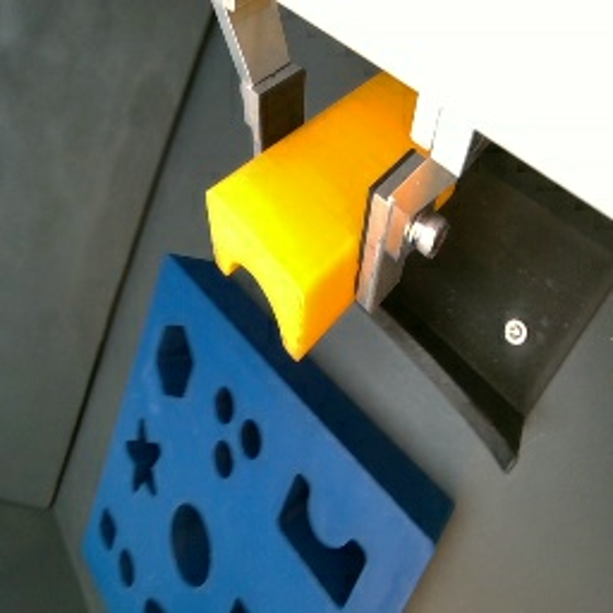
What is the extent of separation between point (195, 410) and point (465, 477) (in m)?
0.174

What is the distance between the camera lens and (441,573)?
0.216 meters

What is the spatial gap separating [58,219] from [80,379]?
13.7cm

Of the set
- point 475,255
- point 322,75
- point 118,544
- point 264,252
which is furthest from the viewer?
point 118,544

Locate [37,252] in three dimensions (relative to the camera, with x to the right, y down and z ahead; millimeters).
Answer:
(-257, -41, 364)

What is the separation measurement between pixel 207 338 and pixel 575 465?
216 mm

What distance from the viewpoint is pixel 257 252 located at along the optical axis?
0.125 metres

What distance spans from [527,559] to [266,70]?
0.216 metres

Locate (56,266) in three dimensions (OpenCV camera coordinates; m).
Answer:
(-0.243, -0.031, 0.371)

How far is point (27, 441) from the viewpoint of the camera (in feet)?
1.411

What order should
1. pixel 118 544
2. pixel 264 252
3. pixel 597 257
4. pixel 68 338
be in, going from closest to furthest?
1. pixel 264 252
2. pixel 597 257
3. pixel 118 544
4. pixel 68 338

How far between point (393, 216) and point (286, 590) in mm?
181

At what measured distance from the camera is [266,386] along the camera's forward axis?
22.6 cm

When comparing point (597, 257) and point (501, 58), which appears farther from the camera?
point (597, 257)

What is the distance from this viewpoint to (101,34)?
1.029 ft

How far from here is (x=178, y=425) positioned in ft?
0.881

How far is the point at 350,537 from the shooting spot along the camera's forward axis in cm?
19.4

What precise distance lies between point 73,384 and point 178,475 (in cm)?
22.4

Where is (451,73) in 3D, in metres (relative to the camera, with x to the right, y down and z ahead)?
(0.029, -0.034, 0.072)

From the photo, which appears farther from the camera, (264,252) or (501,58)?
(264,252)

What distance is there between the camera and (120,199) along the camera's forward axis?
1.178 ft

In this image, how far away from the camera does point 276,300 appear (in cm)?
12.5

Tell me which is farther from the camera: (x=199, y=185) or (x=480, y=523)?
(x=199, y=185)
